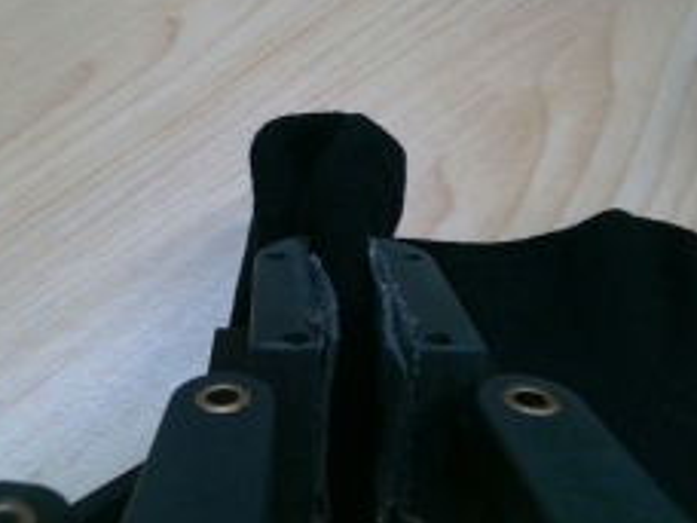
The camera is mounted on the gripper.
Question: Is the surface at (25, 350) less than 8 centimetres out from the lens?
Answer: No.

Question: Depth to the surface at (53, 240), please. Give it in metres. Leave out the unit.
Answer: 0.155

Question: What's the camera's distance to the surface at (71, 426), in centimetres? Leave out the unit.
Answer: 13.2

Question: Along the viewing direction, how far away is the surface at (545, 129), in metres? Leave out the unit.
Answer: 0.207

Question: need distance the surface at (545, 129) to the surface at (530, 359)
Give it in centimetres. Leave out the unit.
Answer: 11.2

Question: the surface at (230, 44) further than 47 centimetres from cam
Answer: No.

